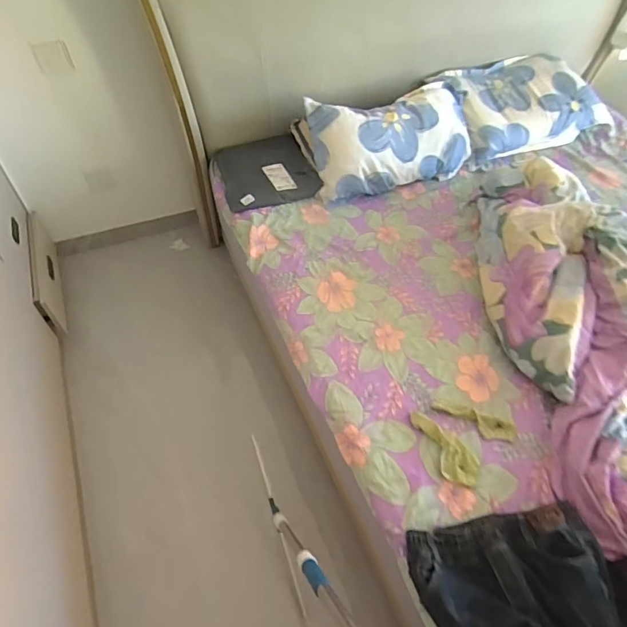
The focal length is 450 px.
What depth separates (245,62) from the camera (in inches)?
55.45

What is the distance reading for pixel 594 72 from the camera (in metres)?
2.060

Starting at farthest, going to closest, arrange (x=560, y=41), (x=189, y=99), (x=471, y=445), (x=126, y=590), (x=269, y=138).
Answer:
1. (x=560, y=41)
2. (x=269, y=138)
3. (x=189, y=99)
4. (x=126, y=590)
5. (x=471, y=445)

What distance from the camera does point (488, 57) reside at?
1.816m

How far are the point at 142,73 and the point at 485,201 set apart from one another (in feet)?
4.220

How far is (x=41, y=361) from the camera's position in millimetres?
1361

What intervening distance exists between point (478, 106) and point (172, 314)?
151.7cm

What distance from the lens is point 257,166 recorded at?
1.526m

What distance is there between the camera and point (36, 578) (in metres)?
0.966

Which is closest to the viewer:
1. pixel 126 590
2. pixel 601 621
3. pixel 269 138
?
pixel 601 621

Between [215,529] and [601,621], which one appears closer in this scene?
[601,621]

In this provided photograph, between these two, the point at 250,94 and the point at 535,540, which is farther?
the point at 250,94

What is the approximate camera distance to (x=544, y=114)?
1.732 m

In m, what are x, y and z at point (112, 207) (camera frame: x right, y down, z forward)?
(-0.819, -0.432, 1.842)

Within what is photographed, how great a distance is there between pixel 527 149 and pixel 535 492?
4.155ft

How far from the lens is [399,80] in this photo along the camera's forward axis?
1665mm

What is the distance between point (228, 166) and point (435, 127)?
72.1cm

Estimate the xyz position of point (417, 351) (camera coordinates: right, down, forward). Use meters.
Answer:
(0.267, 0.097, 1.157)

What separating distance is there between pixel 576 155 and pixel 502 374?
1.135 meters

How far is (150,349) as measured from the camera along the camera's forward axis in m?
2.035

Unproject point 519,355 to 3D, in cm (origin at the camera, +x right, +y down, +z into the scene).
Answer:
(50.3, 10.3, 110.2)

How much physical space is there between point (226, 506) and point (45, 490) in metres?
0.478
